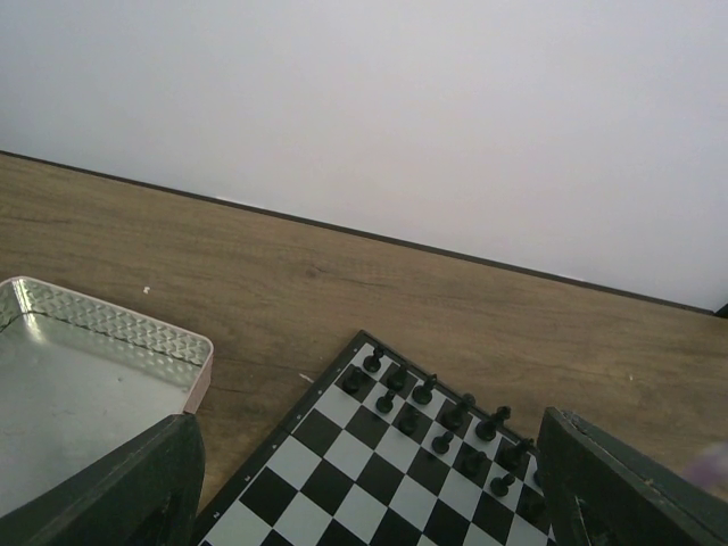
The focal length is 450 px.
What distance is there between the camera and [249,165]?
570mm

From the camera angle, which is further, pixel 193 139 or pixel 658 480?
pixel 193 139

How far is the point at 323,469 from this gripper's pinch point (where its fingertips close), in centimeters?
28.4

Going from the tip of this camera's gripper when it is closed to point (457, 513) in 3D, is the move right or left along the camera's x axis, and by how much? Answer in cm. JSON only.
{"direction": "right", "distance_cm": 7.2}

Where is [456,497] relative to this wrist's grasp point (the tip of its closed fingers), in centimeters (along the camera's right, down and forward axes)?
(7.3, 14.9, 27.3)

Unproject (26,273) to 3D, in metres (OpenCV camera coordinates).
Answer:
(-0.320, -0.003, 0.413)

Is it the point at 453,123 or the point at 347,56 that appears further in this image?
the point at 453,123

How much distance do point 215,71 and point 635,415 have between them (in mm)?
626

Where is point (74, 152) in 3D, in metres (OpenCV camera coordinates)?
(-0.364, -0.153, 0.546)

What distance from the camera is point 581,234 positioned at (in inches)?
26.59

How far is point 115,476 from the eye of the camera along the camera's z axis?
66 millimetres

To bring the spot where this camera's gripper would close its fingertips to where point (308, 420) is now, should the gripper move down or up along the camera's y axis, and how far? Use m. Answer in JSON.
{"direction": "down", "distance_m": 0.087}

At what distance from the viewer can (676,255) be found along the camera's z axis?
713mm

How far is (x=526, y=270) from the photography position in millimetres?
715

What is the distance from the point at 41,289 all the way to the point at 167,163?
0.833ft

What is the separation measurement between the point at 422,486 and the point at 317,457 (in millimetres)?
90

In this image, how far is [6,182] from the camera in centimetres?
48.5

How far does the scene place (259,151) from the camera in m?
0.56

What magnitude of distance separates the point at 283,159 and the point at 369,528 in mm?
426

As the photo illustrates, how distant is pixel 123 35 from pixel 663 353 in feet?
2.60

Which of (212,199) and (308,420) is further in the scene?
(212,199)

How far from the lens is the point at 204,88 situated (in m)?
0.50

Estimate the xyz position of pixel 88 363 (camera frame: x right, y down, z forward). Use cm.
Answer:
(-23.2, 7.2, 36.6)

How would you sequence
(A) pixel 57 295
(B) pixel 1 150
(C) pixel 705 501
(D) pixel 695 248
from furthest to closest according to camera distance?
(D) pixel 695 248 → (B) pixel 1 150 → (A) pixel 57 295 → (C) pixel 705 501

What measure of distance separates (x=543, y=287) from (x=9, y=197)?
0.68 meters

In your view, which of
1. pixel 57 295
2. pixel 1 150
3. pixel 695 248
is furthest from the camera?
pixel 695 248

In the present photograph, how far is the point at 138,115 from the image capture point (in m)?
0.52
